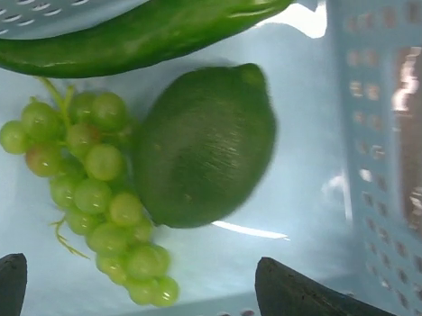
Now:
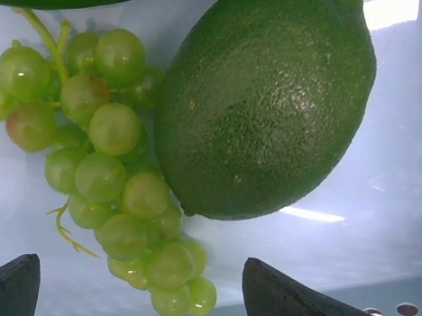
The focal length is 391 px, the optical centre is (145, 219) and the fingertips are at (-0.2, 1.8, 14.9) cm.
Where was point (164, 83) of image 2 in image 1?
[139, 131]
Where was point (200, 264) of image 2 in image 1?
[165, 264]
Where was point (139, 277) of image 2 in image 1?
[119, 273]
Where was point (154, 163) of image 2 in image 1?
[132, 187]
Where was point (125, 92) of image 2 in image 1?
[112, 135]
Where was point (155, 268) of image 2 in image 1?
[131, 264]
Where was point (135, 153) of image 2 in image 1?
[118, 179]
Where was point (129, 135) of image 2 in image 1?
[114, 166]
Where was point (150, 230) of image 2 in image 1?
[128, 236]
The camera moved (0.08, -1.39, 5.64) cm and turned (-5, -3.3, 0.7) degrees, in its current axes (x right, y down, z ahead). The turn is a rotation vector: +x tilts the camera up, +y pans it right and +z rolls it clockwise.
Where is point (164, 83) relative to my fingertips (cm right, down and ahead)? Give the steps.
Same point in image 1: (139, 131)
Lens distortion: small, but the shift is too small to rely on once the turn is undone
Depth ≈ 13.3 cm
Right of the camera = (x − centre x) × depth / focal length = (164 − 145) × 13.3 / 391 = 0.6 cm
Down from the camera = (y − centre y) × depth / focal length = (83 − 219) × 13.3 / 391 = -4.6 cm
Offset = (right, down, depth) − fingertips = (0.6, -4.6, 13.3) − (-0.2, 1.8, 14.9) = (0.8, -6.4, -1.6) cm
Between the fingers? no
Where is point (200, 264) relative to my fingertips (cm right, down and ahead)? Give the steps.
Same point in image 1: (165, 264)
Lens distortion: small
Without the rotation = (165, 264) rotated by (5, 3.3, -0.7) degrees = (188, 229)
Shift in y = 229 − 264 = -35 px
Pixels from centre = 229 − 219 = 10 px
Depth = (focal length × move down − pixels from centre × move ahead) / shift = (391 × (-1.39) − 10 × 5.64) / (-35) = (-543.49 − 56.4) / (-35) = -599.89 / (-35) = 17.1 cm
Right of the camera = (x − centre x) × depth / focal length = (200 − 145) × 17.1 / 391 = 2.4 cm
Down from the camera = (y − centre y) × depth / focal length = (264 − 219) × 17.1 / 391 = 2.0 cm
Offset = (right, down, depth) − fingertips = (2.4, 2.0, 17.1) − (-0.2, 1.8, 14.9) = (2.6, 0.2, 2.2) cm
Between the fingers? maybe
